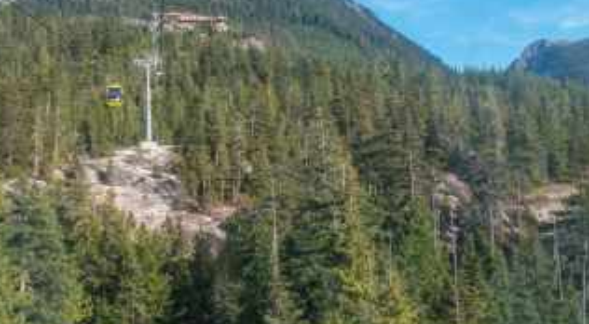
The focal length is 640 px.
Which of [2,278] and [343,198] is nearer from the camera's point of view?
[2,278]

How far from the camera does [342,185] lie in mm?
34268

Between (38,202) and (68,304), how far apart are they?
19.0 ft

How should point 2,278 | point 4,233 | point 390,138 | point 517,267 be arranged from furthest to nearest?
1. point 390,138
2. point 517,267
3. point 4,233
4. point 2,278

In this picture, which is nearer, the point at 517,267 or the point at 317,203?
the point at 317,203

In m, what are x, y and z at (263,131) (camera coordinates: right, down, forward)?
(-3.99, -3.84, 79.73)

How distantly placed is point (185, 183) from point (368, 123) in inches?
952

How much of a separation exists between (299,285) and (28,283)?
14.0 metres

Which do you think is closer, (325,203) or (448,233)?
(325,203)

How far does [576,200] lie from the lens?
215ft

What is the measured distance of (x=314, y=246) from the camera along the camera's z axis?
31536 mm

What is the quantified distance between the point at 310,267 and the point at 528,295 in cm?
1639

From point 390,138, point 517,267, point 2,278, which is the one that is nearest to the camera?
point 2,278

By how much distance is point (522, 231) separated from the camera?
7707cm

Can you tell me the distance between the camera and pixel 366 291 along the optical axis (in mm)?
28548

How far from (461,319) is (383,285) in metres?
8.30

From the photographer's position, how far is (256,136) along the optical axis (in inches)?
3136

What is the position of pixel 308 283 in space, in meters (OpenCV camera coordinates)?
(0.56, 5.98, 32.08)

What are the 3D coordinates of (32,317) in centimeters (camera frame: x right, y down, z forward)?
(-1284, 772, 2988)

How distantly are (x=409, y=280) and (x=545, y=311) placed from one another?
767cm

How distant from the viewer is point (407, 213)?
176 feet

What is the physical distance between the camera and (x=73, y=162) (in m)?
71.1

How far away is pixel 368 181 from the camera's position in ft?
210
